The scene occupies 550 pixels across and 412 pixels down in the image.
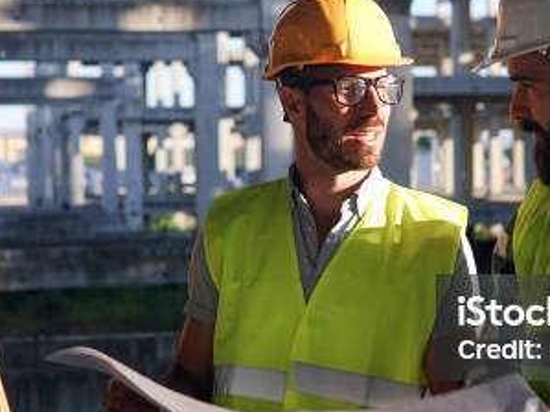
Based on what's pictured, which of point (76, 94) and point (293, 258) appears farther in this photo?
point (76, 94)

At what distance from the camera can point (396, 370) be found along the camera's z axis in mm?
2714

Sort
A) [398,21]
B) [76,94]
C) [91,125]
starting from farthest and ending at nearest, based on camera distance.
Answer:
1. [91,125]
2. [76,94]
3. [398,21]

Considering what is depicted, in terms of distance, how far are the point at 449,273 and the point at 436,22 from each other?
41.2 m

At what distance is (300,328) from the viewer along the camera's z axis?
271 cm

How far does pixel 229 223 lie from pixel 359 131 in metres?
0.40

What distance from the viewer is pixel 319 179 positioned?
113 inches

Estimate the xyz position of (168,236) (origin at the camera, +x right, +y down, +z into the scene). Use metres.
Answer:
(-2.49, 0.71, 28.85)

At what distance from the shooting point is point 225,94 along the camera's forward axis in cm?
3515

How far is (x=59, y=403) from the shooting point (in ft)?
46.4

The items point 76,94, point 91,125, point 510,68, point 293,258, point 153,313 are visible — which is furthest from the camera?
point 91,125

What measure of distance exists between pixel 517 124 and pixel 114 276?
2193 cm

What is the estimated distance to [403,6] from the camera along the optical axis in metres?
17.4

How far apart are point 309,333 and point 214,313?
0.97 ft

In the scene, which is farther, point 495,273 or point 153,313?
point 153,313

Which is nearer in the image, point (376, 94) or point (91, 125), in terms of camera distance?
point (376, 94)

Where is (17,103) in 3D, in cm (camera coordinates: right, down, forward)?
(-772, -306, 3727)

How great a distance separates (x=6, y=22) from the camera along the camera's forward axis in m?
17.6

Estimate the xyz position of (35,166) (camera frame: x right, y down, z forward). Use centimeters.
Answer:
(-1141, -188, 5927)

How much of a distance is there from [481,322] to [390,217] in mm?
386

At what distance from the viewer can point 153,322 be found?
20386 mm

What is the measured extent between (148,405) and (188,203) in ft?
141

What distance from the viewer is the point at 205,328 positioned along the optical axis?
9.48 ft
